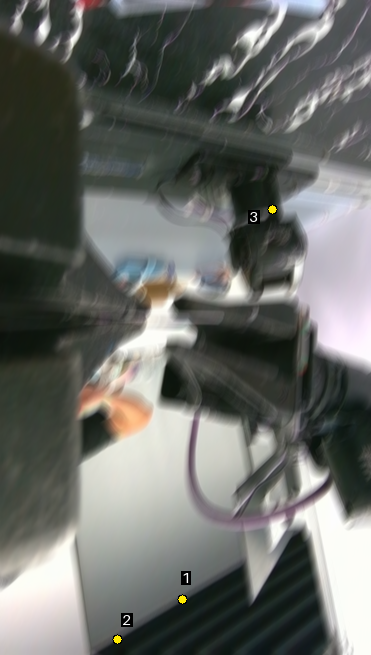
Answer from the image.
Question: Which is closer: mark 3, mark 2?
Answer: mark 3

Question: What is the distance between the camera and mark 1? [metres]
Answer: 2.69m

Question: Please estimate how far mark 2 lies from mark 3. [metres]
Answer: 3.29m

